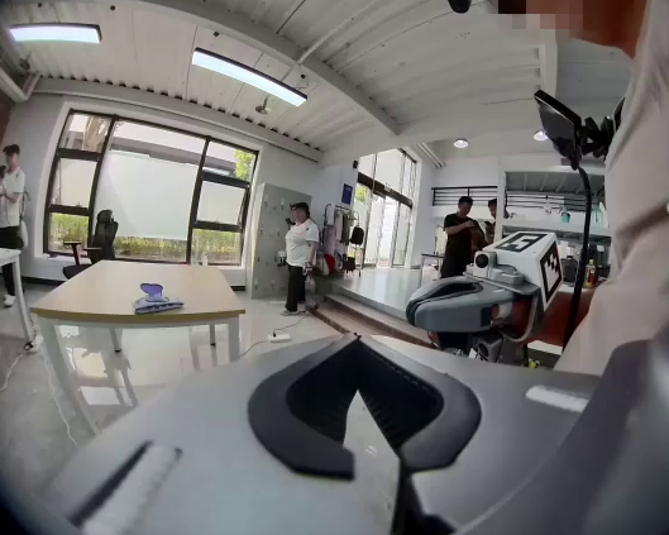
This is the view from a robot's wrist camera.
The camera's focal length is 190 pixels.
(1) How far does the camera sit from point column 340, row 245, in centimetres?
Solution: 434 centimetres.
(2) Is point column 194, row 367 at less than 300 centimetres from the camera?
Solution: Yes.
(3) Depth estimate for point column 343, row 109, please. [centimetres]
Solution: 216 centimetres.
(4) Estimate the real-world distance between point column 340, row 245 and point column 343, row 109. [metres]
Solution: 2.79 metres.
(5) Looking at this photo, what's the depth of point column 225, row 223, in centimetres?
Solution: 334 centimetres.
